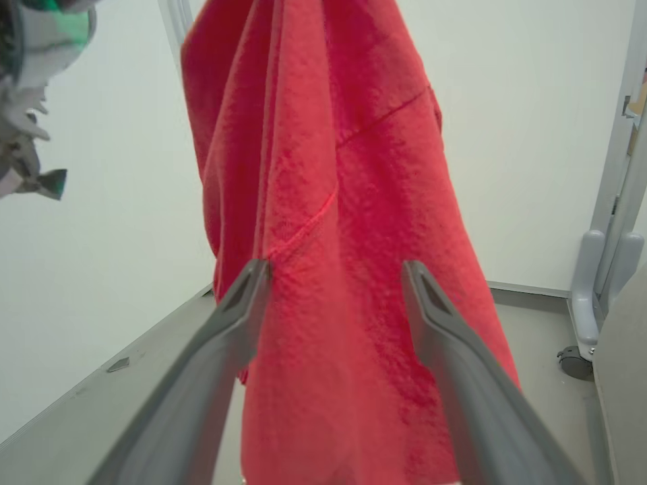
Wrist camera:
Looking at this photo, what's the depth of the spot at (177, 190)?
About 85.2 cm
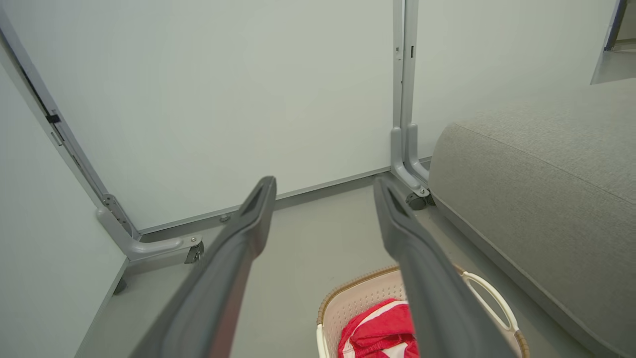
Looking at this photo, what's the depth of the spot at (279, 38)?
About 66.6 cm
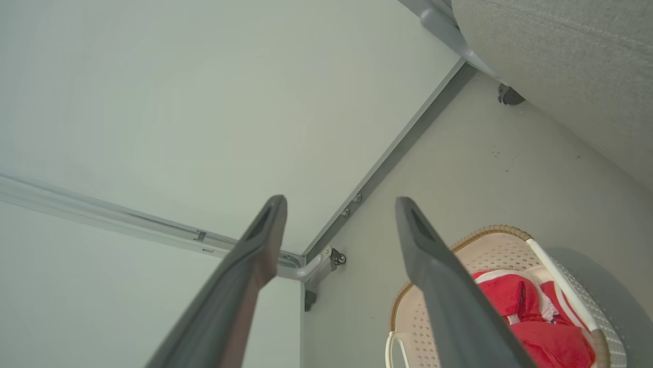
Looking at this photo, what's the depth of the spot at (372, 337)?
About 74.9 cm
